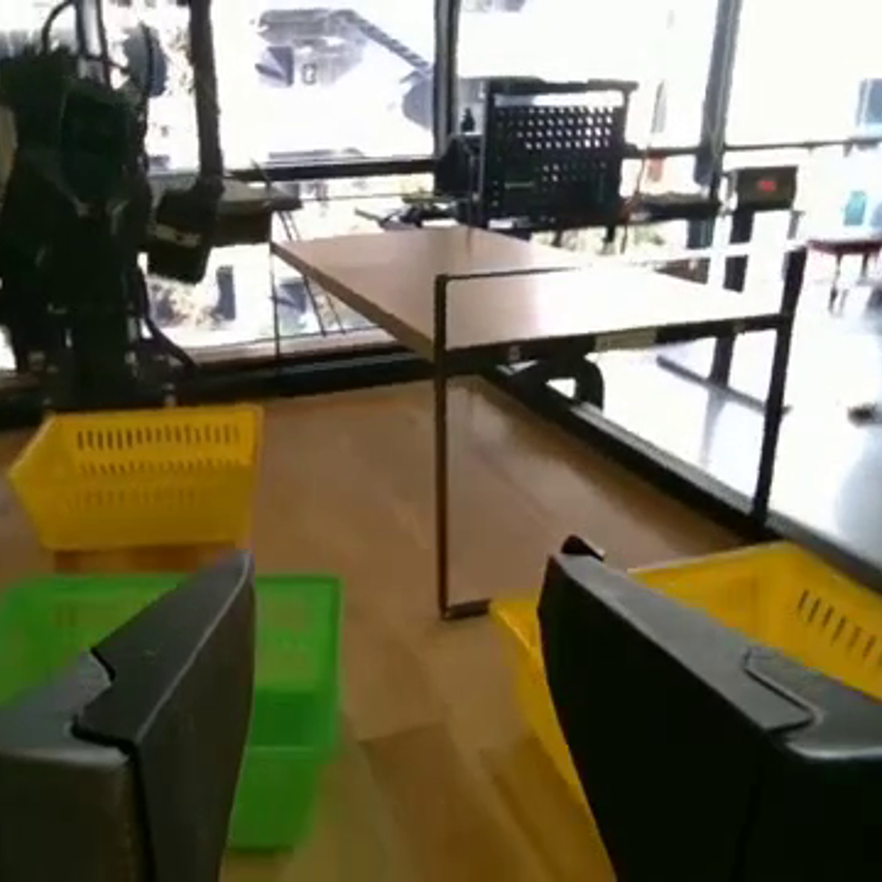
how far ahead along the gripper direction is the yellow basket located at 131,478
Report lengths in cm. 35.3 centimetres
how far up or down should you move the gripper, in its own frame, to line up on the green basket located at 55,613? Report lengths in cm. Down 15.0 centimetres
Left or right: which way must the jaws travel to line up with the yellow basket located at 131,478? Left
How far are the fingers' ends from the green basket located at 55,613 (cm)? 30.3 centimetres
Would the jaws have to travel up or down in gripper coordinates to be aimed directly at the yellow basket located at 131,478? Down
